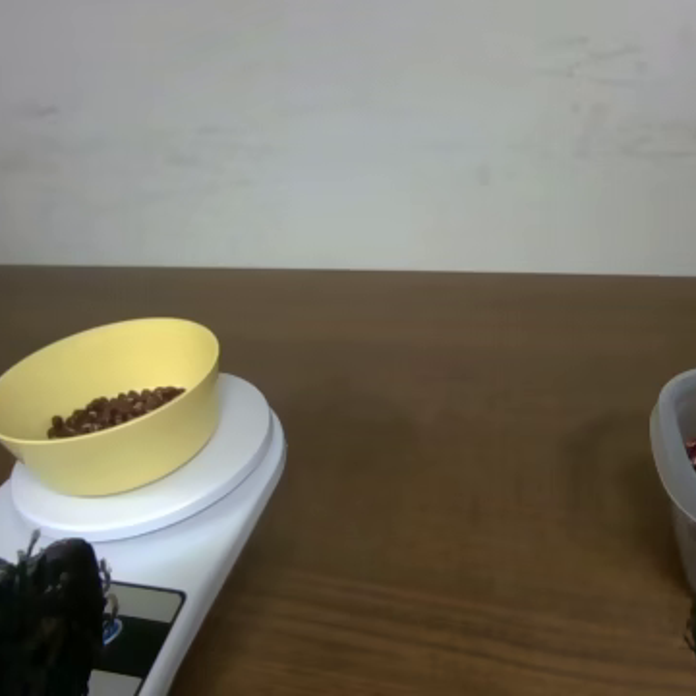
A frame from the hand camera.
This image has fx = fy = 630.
how far forward along the gripper's axis is the bowl @ x=144, y=354 relative to the finger tips
Round it. 27 cm
how far left or right do the fingers have to go to be in line with the bowl @ x=144, y=354
Round it. left: 16 cm
Quick sanity check: is the scale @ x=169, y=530 closer than 35 cm to the end effector tips? (Y/N) Y
